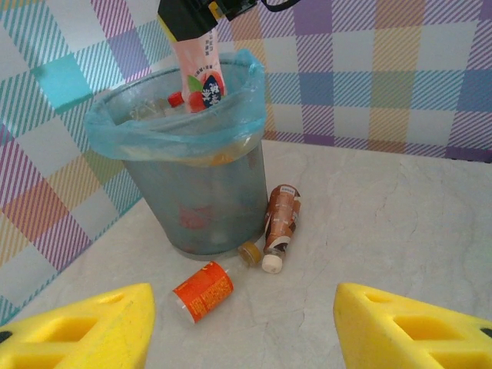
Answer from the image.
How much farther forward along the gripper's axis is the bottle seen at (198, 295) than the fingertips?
Estimated 25 centimetres.
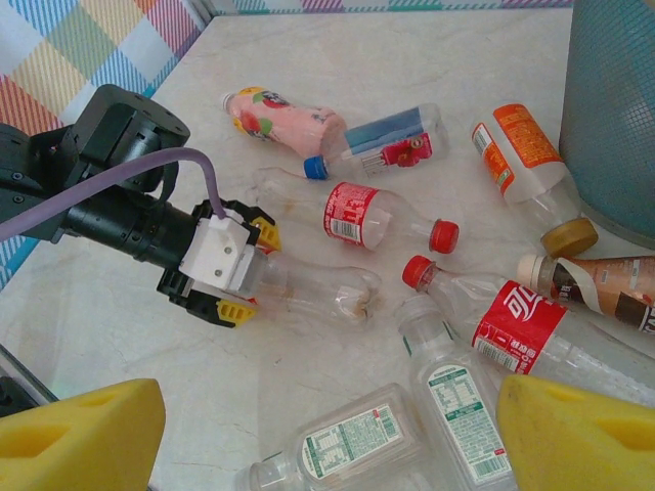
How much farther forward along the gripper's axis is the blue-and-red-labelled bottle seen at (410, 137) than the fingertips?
Estimated 36 centimetres.
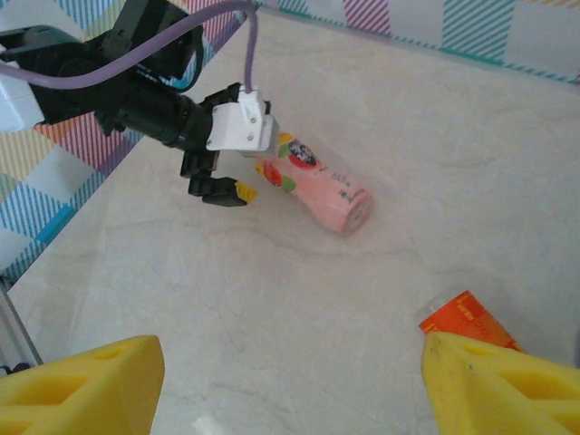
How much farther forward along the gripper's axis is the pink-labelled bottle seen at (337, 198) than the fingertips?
Estimated 30 centimetres.
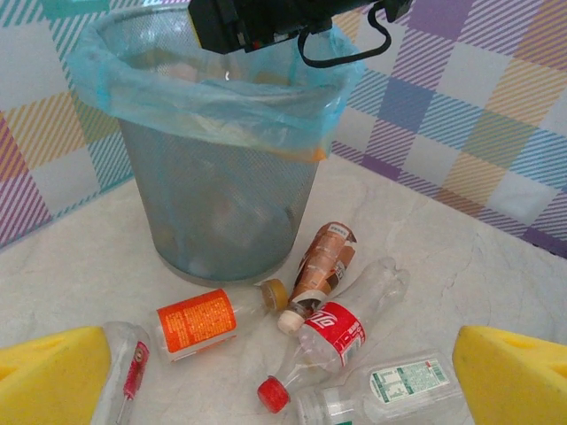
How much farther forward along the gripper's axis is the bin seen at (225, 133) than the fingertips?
Estimated 20 centimetres.
